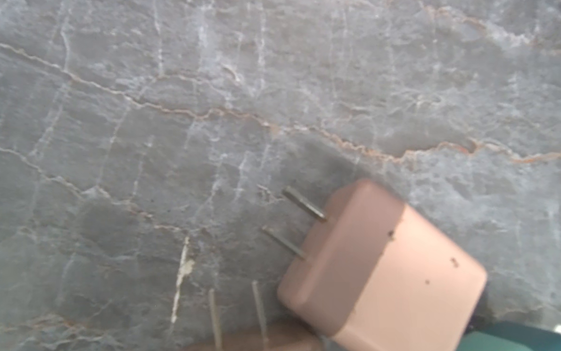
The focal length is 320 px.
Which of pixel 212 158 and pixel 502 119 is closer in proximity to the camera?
pixel 212 158

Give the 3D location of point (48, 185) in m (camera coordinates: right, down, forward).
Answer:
(-0.073, 0.003, 0.095)

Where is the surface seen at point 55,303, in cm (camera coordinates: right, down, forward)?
(-6.9, 3.6, 8.7)

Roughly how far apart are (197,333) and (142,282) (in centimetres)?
2.3

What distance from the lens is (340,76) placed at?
125 mm

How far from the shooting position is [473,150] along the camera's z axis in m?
0.130

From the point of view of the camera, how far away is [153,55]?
11.1 cm

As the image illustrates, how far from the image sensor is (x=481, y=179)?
12.8 cm

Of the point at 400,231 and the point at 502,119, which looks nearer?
the point at 400,231

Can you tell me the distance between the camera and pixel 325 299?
0.080 metres

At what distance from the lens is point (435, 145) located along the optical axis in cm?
12.7

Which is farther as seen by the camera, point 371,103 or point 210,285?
point 371,103

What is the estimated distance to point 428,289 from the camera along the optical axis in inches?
3.41

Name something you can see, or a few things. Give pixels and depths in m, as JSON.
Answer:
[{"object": "table", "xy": [99, 130], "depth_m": 0.102}]

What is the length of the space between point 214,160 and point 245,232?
0.083 ft

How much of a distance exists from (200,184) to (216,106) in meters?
0.026

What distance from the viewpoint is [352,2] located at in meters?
0.133

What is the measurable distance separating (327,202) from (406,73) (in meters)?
0.059
